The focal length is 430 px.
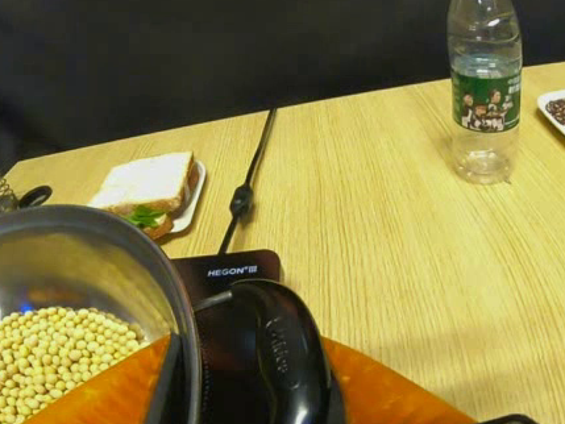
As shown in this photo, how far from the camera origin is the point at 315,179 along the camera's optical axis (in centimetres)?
41.1

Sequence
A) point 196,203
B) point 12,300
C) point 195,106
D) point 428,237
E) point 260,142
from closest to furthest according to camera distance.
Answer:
point 12,300
point 428,237
point 196,203
point 260,142
point 195,106

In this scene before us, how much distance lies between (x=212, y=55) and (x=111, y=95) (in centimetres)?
18.6

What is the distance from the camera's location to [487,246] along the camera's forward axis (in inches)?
11.43

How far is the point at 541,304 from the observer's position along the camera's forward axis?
0.24m

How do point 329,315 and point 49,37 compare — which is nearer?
point 329,315

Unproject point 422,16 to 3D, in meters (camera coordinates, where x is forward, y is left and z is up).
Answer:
(0.522, -0.210, 0.309)

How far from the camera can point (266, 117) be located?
52.7 cm

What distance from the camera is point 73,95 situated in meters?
0.61

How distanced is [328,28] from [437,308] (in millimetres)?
462

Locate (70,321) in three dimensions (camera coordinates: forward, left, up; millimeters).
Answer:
(219, 122, -78)

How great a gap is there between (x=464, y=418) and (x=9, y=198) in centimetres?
54.4

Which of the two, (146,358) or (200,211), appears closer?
(146,358)

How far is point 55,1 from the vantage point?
48.9 cm

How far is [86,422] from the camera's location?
8.6 cm

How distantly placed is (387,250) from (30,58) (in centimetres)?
62.2

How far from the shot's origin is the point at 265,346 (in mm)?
123

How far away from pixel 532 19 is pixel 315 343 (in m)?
0.66

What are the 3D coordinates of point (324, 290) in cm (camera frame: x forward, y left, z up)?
(29.8, -3.1, -6.4)

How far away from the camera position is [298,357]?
0.12 m

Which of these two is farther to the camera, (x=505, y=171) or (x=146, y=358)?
(x=505, y=171)

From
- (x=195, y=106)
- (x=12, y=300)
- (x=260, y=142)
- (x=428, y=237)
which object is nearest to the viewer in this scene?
(x=12, y=300)

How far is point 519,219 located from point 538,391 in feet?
0.53
